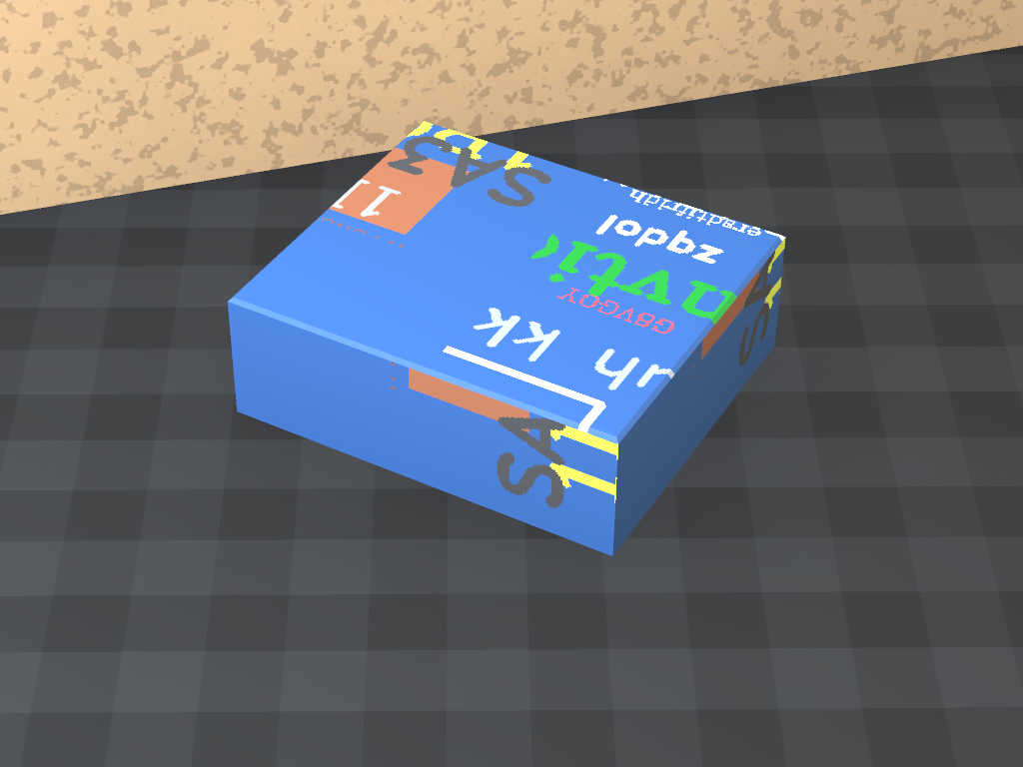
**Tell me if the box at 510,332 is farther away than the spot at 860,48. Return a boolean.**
False

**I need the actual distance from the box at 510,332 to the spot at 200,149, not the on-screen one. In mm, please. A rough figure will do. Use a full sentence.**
Measured in 3D, the distance from the box at 510,332 to the spot at 200,149 is 111mm.

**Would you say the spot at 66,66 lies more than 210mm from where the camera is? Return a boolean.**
True

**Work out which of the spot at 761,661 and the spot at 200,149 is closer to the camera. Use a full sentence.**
Of the spot at 761,661 and the spot at 200,149, nearest the camera position is the spot at 761,661.

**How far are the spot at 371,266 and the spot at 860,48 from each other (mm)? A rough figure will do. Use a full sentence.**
The vector from the spot at 371,266 to the spot at 860,48 has a length of 158mm.

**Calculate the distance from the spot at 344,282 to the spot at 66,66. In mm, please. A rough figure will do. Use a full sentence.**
The distance from the spot at 344,282 to the spot at 66,66 is 89mm.

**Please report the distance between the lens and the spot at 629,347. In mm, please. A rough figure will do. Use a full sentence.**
The picture puts the spot at 629,347 at a depth of 433mm.

